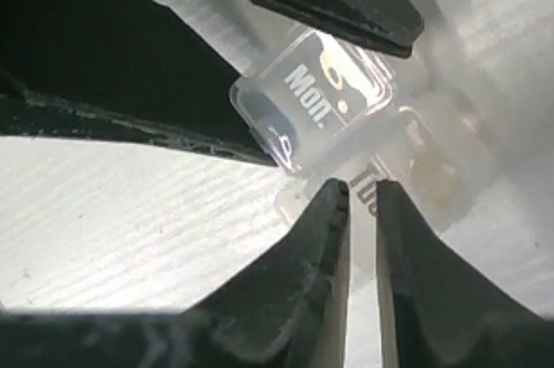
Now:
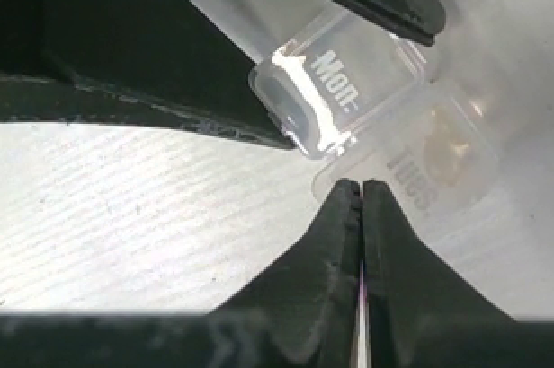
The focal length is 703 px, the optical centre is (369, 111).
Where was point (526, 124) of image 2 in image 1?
[524, 144]
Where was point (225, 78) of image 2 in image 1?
[201, 93]
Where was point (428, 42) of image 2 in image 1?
[403, 54]
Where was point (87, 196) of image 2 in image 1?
[117, 213]
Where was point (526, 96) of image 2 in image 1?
[522, 113]
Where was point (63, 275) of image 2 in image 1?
[101, 288]
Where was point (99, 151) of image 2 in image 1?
[126, 169]
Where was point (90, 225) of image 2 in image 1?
[121, 241]
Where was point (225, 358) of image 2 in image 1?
on the gripper
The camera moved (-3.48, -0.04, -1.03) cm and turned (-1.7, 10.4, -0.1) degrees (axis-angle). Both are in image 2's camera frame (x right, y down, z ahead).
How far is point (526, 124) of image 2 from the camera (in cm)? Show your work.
Match in image 1: (524, 144)
Lens distortion: small
Without the rotation = (524, 144) rotated by (1.7, -10.4, 0.1) degrees = (394, 123)
Shift in x = 394 - 526 = -132 px
Pixels from centre = 394 - 369 = 25 px
Depth = (focal length * move right - pixels from centre * move ahead) / shift = (703 * (-3.48) - 25 * (-1.03)) / (-132) = (-2446.44 - (-25.75)) / (-132) = -2420.69 / (-132) = 18.3 cm
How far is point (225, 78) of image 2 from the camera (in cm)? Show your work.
Match in image 1: (201, 93)
Lens distortion: small
Without the rotation = (201, 93) rotated by (1.7, -10.4, 0.1) degrees = (58, 70)
Shift in x = 58 - 225 = -167 px
Pixels from centre = 58 - 369 = -311 px
Depth = (focal length * move right - pixels from centre * move ahead) / shift = (703 * (-3.48) - (-311) * (-1.03)) / (-167) = (-2446.44 - 320.33) / (-167) = -2766.77 / (-167) = 16.6 cm
